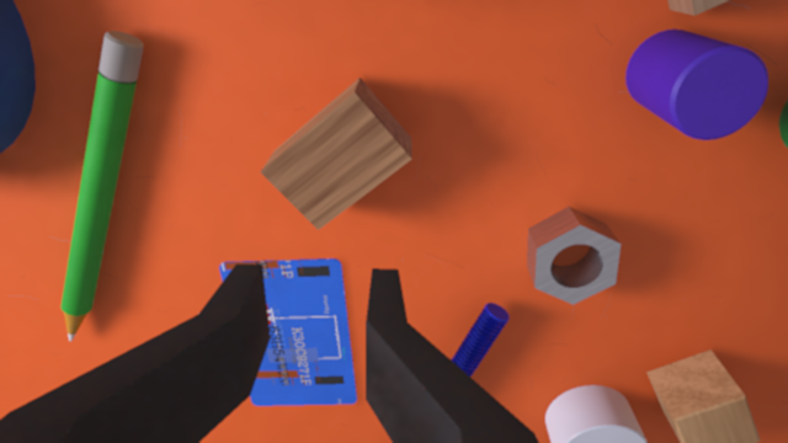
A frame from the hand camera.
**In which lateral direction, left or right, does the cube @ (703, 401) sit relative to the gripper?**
right

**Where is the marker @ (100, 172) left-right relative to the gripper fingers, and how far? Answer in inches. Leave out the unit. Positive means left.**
3.8

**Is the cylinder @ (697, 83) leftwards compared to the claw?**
No.

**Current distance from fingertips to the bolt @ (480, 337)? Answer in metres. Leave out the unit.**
0.129

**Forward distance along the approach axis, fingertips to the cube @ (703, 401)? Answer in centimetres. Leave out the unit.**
7.4

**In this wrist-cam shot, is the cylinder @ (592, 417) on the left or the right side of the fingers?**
right

